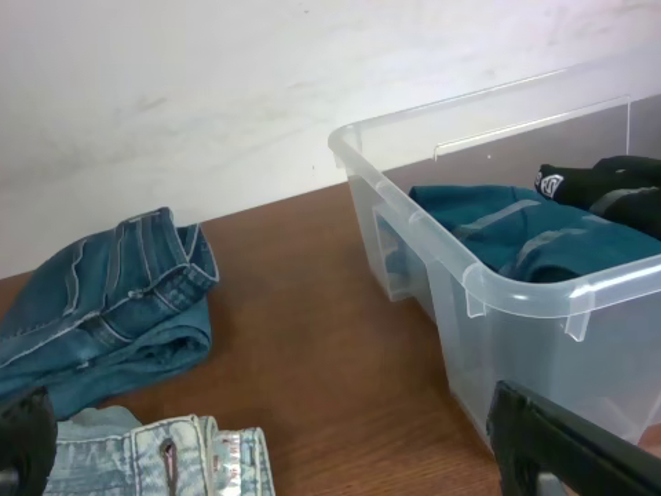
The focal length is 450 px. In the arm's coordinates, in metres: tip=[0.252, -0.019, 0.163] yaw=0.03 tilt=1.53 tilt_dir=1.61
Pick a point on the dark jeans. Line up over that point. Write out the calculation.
Dark jeans: at (95, 324)
Going straight down, the gripper lands: below the image
Gap right in the image ≈ -0.173 m
Gap up in the image ≈ 0.218 m
Image right, in the arm's axes = (cos(yaw), sin(yaw)) = (cos(0.03), sin(0.03)) = (1.000, 0.030)
Image up, in the arm's axes = (-sin(yaw), cos(yaw)) = (-0.030, 1.000)
Move = gap right × image right + gap up × image up = -0.173 × (1.000, 0.030) + 0.218 × (-0.030, 1.000) = (-0.180, 0.213) m
New position = tip + move = (0.252, -0.019) + (-0.180, 0.213) = (0.072, 0.194) m
Distance to move = √((-0.180)² + 0.213²) = 0.279 m
Lined up before the move (within 0.02 m)? 0.279 ≥ 0.02, so no
